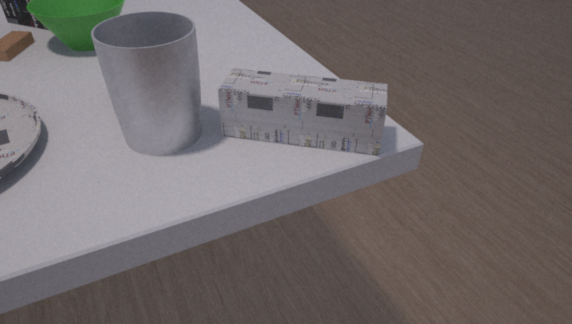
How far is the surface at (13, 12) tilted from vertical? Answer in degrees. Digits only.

0

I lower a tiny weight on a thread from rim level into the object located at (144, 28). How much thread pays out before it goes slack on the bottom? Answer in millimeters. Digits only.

86

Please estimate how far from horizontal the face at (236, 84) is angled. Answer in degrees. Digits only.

0

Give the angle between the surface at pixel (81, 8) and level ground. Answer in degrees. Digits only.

60

